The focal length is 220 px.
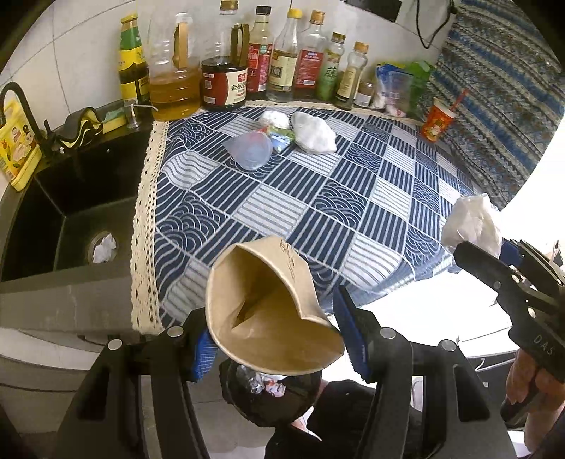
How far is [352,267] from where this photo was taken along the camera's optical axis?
258 millimetres

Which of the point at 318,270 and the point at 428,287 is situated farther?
the point at 428,287

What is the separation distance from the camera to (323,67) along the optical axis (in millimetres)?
431

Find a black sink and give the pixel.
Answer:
[71, 212]

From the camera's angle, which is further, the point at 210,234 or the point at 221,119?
the point at 221,119

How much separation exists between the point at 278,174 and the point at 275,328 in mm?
262

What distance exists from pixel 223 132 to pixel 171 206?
0.190m

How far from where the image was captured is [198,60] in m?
0.315

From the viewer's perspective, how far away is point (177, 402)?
43 millimetres

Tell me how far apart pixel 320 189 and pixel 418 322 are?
4.095 ft

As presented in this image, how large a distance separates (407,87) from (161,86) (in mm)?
681

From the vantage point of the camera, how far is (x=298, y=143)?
0.347 m

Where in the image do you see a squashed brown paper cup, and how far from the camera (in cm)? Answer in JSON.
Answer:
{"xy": [265, 318], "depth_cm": 10.9}

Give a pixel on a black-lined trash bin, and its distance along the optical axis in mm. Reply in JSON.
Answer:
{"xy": [272, 392], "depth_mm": 479}

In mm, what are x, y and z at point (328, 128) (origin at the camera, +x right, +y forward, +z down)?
(78, 344, -187)

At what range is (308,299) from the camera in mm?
98

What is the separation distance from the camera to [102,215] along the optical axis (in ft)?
1.434

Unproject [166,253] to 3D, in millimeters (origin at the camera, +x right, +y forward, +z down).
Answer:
(-136, 227, 20)

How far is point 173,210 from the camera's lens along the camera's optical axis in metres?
0.261
